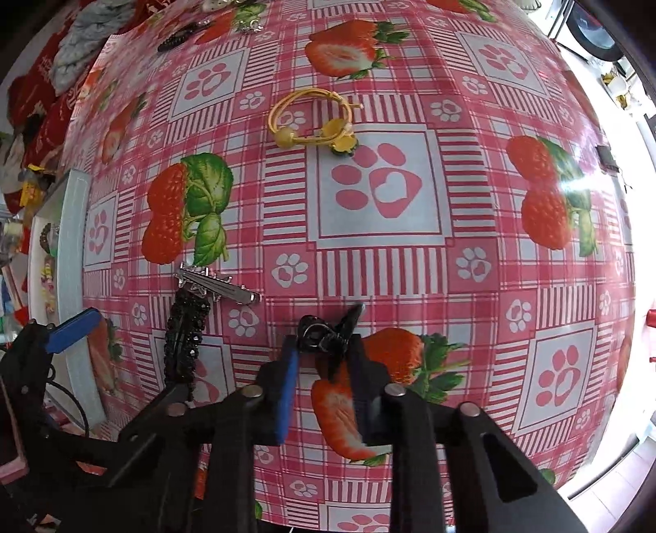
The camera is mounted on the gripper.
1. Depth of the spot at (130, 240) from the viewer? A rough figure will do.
About 16 cm.
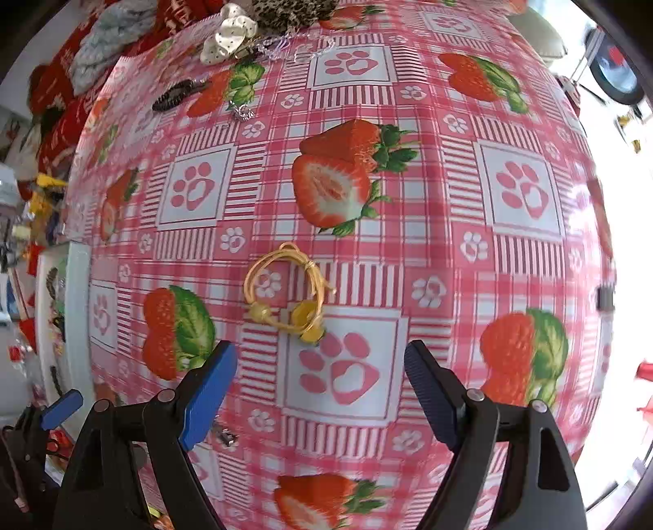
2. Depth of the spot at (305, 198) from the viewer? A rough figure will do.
About 16 cm.
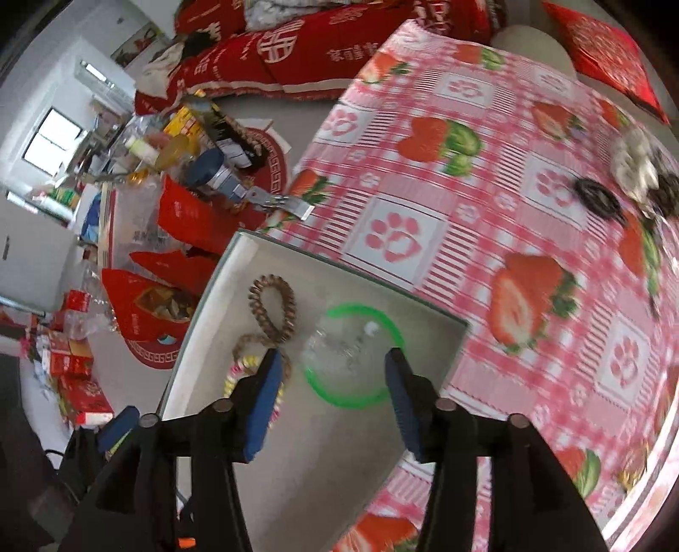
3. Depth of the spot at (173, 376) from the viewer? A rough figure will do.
About 22 cm.
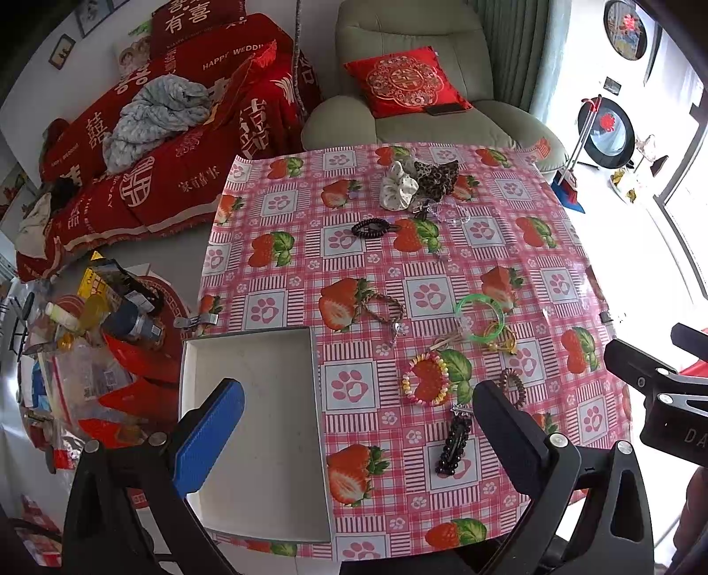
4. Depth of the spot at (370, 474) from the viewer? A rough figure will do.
About 30 cm.
